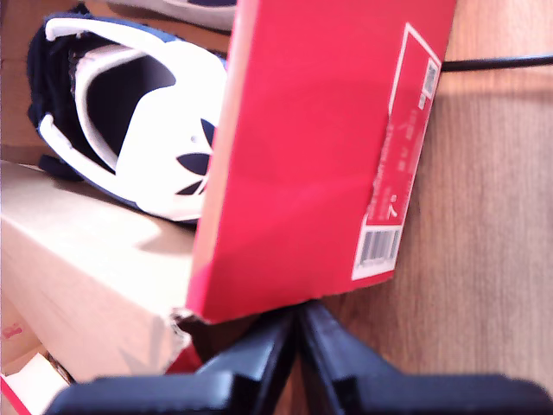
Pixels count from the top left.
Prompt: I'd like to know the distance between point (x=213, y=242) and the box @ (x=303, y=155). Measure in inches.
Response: I get 1.3 inches.

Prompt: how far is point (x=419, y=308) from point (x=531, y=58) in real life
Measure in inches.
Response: About 4.2 inches, straight-line.

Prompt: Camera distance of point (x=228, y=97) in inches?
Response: Its depth is about 3.2 inches.

